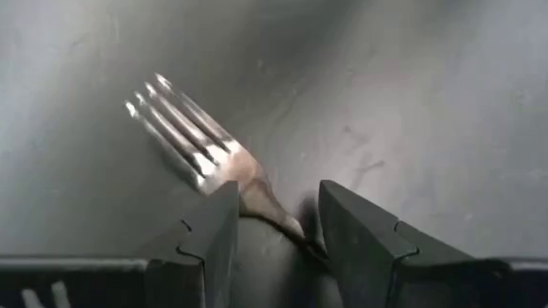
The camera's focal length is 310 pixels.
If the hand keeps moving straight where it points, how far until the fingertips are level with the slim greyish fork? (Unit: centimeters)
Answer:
2.0 cm along the approach axis.
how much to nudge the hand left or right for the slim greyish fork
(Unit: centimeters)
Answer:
2.4 cm left, more or less.
